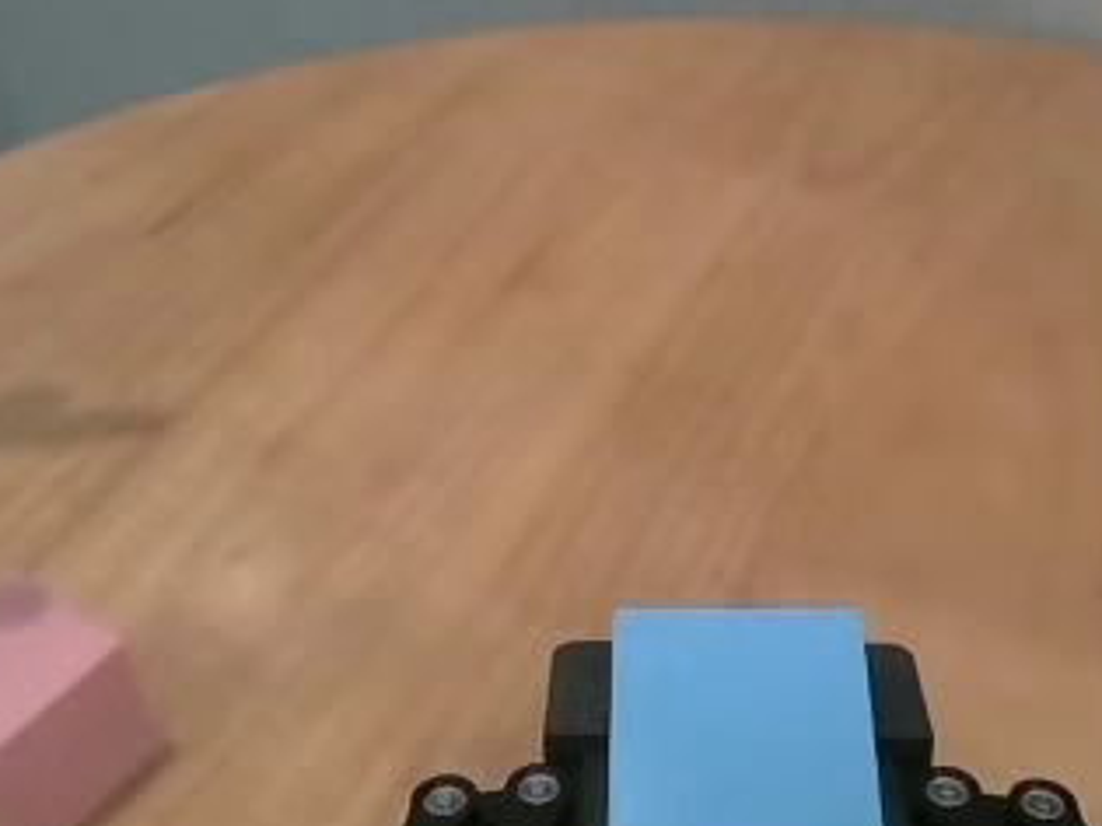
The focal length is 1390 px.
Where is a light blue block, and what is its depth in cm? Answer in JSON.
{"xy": [746, 782], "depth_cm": 14.1}
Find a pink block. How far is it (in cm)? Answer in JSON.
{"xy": [15, 705], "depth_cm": 21.7}
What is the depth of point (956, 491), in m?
0.293
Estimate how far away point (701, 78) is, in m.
0.443
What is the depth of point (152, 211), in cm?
38.7
